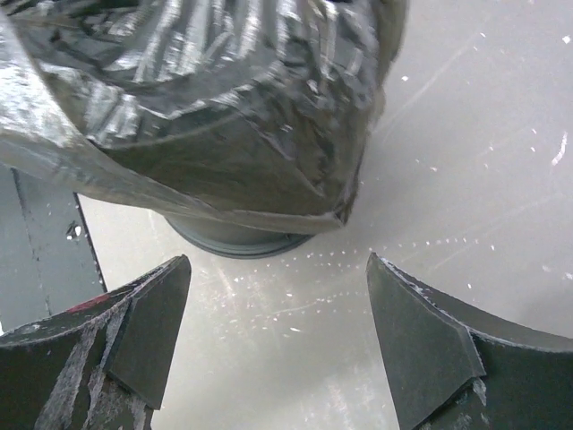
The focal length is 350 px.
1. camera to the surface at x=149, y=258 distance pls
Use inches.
15.0
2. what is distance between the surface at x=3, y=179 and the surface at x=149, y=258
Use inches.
8.4
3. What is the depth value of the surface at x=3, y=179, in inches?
16.3
